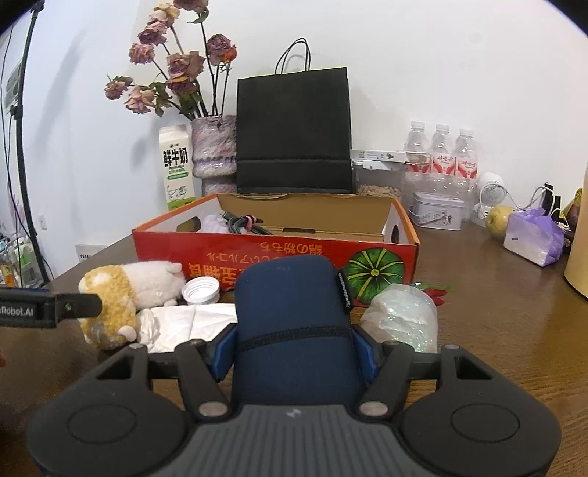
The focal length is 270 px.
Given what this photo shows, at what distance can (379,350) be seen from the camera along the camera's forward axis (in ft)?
0.317

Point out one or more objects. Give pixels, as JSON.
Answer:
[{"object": "red box", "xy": [276, 253]}]

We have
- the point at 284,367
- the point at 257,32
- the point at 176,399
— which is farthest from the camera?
the point at 257,32

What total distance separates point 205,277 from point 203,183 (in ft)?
1.349

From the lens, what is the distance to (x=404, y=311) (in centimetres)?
16.4

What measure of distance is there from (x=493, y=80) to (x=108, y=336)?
0.858 m

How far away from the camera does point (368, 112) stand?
1.820 feet

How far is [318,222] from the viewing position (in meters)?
0.466

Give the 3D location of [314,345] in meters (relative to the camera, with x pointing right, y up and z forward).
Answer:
(0.008, -0.035, 0.113)

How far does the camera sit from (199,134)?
54.7cm

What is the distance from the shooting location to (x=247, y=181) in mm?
587

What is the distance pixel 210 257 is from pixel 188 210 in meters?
0.172

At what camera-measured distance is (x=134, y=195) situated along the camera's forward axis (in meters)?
0.805

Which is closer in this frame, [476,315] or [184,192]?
[476,315]

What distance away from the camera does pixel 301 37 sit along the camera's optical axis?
0.502 m

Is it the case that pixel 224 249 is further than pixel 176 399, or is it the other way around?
pixel 224 249

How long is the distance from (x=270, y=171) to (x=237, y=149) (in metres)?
0.094

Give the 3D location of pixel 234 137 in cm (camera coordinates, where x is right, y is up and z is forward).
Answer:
(-14.0, 29.2, 56.7)
